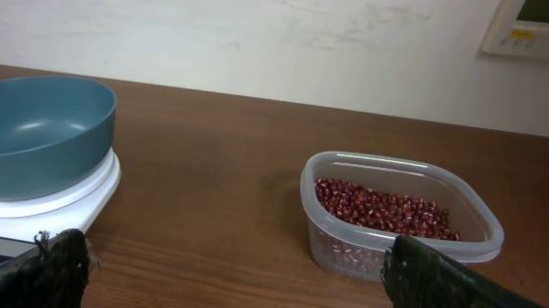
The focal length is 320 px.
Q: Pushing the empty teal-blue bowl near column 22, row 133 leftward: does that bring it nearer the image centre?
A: no
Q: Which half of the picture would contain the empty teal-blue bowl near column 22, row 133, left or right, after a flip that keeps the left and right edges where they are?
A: left
